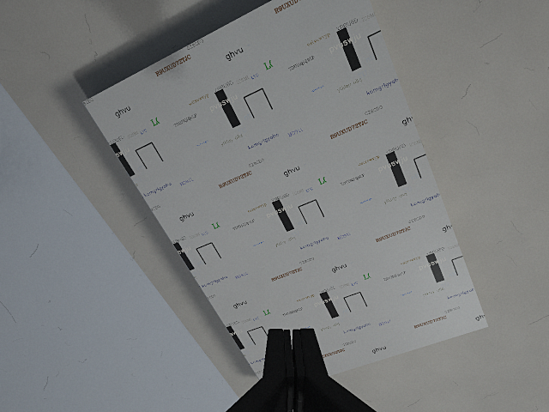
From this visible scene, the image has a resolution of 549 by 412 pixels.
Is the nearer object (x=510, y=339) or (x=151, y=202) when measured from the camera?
(x=151, y=202)

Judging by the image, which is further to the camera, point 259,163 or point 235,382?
point 235,382

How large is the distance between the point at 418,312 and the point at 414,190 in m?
0.077

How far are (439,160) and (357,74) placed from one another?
2.69 inches

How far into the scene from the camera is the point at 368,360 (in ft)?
0.899

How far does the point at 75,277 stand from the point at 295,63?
0.193 meters

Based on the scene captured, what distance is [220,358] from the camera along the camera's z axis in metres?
0.301

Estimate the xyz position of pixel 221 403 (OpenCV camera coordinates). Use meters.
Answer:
(-0.038, 0.143, 0.318)

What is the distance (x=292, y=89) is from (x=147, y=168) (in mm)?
86

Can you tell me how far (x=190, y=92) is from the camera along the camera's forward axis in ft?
0.702

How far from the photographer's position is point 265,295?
259mm

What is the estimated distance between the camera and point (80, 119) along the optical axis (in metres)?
0.239

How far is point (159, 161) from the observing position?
230 mm

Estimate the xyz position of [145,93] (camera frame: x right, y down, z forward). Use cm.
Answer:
(-6.3, -5.5, 21.6)

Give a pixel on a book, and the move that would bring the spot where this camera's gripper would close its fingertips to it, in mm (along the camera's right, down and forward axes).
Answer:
[296, 184], offset (6, -60, 86)

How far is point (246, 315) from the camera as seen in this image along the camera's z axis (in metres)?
0.266

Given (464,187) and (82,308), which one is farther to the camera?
(82,308)

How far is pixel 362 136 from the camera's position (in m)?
0.218
